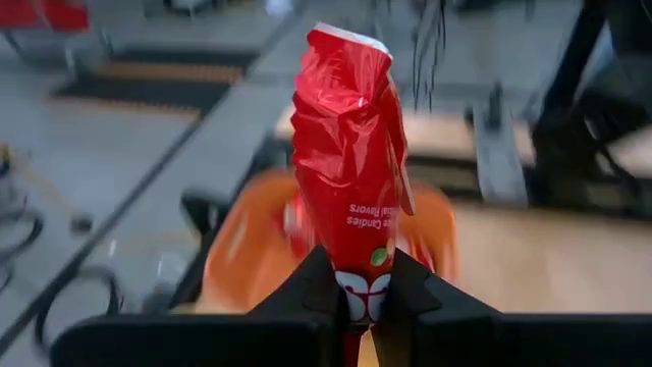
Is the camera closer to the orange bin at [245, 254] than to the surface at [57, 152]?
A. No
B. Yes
B.

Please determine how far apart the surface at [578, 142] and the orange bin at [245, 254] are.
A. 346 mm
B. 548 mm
A.

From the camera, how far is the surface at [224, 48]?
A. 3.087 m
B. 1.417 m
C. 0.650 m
A.

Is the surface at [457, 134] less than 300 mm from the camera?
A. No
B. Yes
A.

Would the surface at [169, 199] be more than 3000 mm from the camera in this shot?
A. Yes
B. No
B.

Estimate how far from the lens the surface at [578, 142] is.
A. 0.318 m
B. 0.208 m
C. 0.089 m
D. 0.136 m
A.

